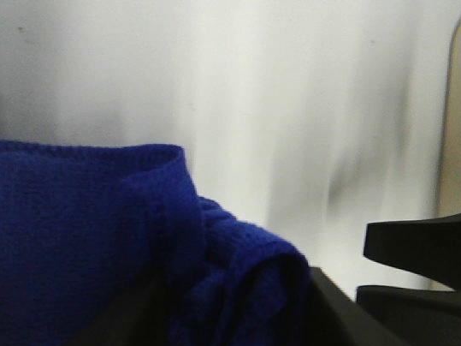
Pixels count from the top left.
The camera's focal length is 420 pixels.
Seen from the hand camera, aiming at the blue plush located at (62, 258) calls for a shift up.
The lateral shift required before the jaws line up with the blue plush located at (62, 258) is five centimetres left.
